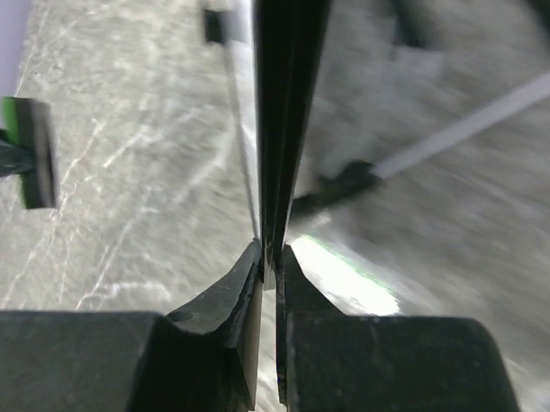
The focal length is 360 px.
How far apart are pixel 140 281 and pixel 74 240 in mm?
142

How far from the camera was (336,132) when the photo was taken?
21.6 cm

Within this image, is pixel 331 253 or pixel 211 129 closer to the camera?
pixel 331 253

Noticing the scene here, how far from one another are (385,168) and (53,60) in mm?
474

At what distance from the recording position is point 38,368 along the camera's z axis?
31 mm

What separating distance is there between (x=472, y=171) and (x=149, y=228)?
0.268m

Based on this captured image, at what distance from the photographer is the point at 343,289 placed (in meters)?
0.211

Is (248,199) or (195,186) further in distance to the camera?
(195,186)

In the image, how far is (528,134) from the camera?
0.157m

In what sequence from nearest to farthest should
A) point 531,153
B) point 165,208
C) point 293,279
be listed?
point 293,279 → point 531,153 → point 165,208

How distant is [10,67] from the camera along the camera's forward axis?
0.556m

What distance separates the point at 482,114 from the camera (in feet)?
0.553

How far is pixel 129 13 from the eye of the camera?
14.08 inches

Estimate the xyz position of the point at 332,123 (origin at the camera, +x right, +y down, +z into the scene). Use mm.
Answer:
(36, -51, 218)

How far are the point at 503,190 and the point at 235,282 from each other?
13.8 centimetres

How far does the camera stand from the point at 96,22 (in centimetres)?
39.8

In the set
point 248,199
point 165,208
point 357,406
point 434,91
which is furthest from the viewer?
point 165,208

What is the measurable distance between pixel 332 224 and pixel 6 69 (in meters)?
0.608

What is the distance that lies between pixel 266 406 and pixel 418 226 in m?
0.141

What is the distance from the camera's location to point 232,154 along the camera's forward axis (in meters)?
0.268

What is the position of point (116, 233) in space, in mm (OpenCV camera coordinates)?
(-162, 28, 365)

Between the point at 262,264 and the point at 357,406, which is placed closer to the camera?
the point at 357,406

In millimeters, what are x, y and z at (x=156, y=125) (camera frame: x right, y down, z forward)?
(-109, -74, 327)
